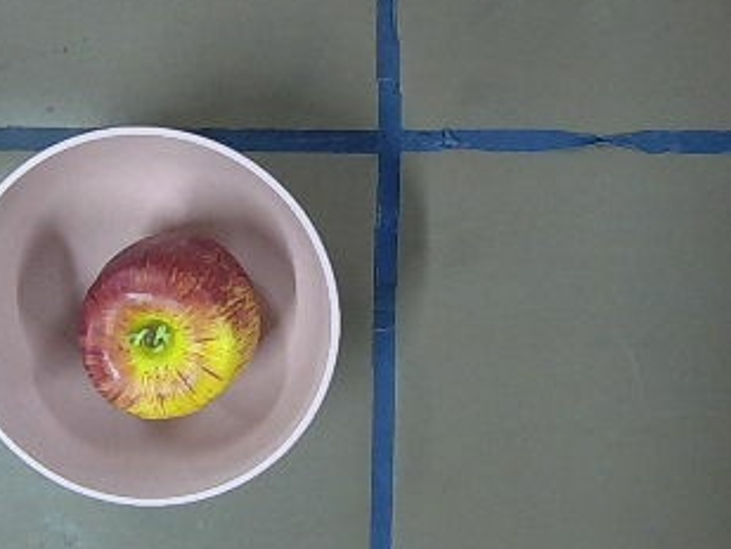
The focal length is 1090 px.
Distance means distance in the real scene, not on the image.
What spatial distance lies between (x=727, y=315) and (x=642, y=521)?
103 millimetres

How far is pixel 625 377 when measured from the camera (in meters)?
0.494

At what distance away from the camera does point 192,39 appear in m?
0.463

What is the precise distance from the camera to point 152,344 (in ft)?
1.390

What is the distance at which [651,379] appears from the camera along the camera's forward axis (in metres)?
0.495

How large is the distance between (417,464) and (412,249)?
100mm

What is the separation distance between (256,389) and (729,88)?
0.793ft

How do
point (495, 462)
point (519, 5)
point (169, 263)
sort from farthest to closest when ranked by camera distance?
point (495, 462) → point (519, 5) → point (169, 263)

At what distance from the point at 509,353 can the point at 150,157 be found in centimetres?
18.1

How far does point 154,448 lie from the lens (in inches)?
18.37

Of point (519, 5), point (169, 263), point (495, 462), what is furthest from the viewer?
point (495, 462)

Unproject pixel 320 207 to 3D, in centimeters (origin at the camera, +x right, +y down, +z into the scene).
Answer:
(-2.0, -3.0, 47.9)

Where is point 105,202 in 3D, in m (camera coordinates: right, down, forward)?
(-0.111, -0.031, 0.464)

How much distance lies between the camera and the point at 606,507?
50.8cm

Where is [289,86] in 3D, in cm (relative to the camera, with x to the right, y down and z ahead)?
(-3.3, -8.1, 46.8)

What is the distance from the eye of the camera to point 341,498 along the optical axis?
1.664ft

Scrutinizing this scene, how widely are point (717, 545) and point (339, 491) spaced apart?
17.7 cm

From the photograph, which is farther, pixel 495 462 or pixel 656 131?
pixel 495 462

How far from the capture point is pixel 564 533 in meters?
0.510

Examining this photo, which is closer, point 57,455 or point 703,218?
point 57,455

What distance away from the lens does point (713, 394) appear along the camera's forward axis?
496mm

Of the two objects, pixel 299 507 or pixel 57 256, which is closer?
pixel 57 256

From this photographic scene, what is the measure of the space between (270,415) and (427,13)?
18.3cm
